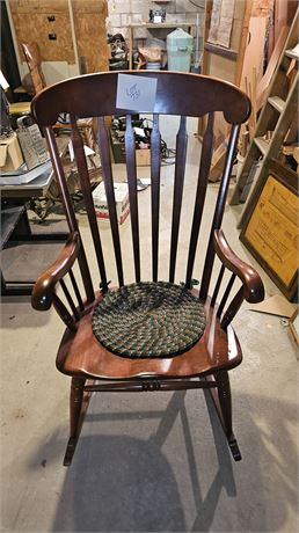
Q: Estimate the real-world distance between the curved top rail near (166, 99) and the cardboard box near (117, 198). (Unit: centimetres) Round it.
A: 147 centimetres
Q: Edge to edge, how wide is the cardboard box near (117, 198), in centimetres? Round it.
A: 24 centimetres
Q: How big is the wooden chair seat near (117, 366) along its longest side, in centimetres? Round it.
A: 51 centimetres
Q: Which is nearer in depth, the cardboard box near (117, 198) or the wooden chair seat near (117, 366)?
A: The wooden chair seat
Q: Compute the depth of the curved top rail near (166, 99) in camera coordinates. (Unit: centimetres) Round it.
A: 130 centimetres
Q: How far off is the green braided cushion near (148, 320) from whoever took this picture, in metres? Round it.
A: 1.34 metres
